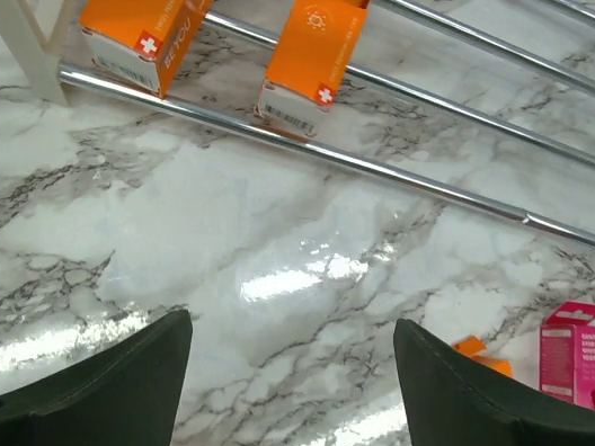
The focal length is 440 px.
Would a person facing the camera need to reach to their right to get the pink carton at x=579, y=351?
no
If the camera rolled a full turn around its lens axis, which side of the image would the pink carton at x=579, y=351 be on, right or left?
right
